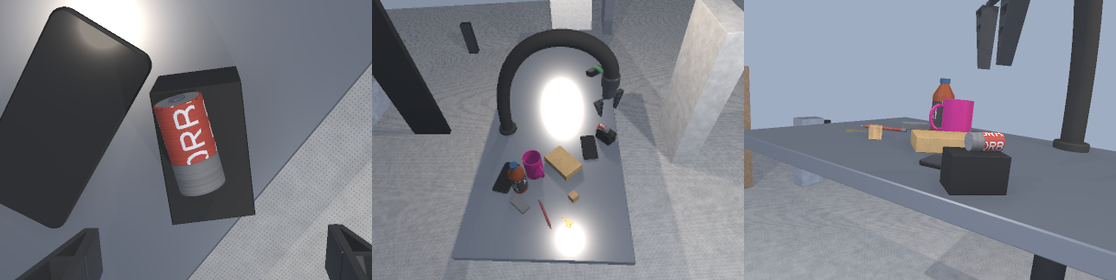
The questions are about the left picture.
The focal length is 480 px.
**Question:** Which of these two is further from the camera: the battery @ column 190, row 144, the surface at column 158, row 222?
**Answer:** The surface at column 158, row 222.

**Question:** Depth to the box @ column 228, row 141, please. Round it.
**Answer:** 11 inches.

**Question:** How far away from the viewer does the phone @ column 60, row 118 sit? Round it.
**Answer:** 13 inches.

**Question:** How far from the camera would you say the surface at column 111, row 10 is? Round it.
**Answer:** 12 inches.

